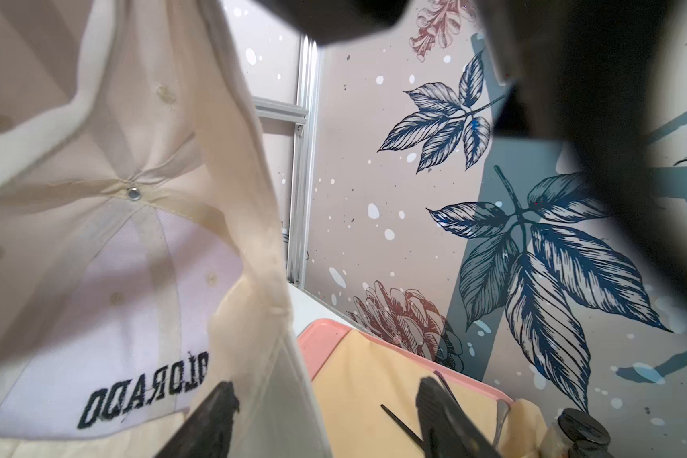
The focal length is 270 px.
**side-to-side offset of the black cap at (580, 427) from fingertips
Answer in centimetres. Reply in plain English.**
Should be 29.4cm right.

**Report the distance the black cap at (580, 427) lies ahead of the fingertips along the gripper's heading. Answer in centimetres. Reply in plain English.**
Looks like 12.0cm.

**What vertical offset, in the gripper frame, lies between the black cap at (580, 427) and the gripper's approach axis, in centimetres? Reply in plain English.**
Should be 23.4cm down.

